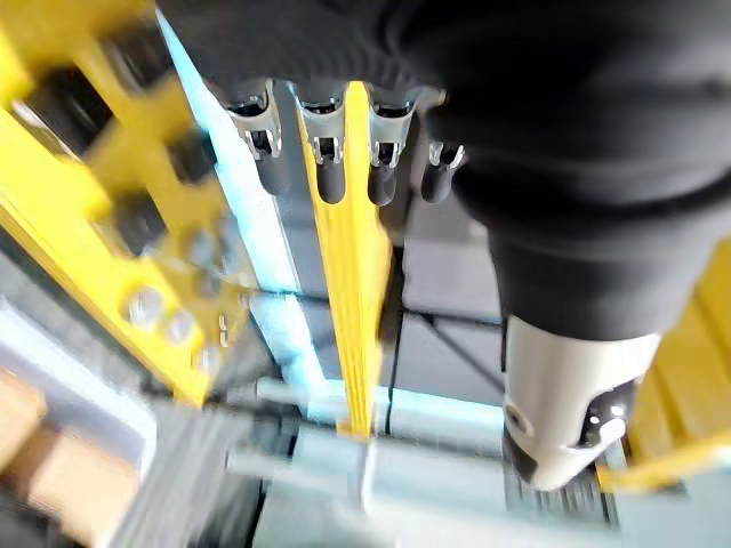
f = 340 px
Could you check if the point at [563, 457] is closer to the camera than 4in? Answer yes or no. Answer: no
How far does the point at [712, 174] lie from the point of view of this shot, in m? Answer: 0.072m
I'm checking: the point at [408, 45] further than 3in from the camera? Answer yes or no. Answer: no
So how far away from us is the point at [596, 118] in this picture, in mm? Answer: 64mm
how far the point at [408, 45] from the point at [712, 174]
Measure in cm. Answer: 6.8cm
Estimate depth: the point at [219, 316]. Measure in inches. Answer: 35.6in
